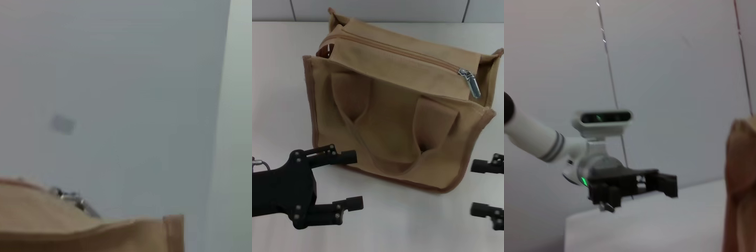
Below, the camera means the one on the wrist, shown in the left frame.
In this image, the depth of pixel (229,171) is roughly 178 cm.
The distance separating pixel (120,186) and pixel (156,64) is roughly 18 cm.
Looking through the camera, pixel (98,79) is about 92 cm away.
The depth of pixel (110,143) is 93 cm.
Straight-line distance, pixel (98,79) to pixel (229,171): 93 cm.
The distance from pixel (152,79) to pixel (110,143) is 11 cm.
The image puts pixel (152,79) at a depth of 92 cm.
In this image, the depth of pixel (120,186) is roughly 93 cm.
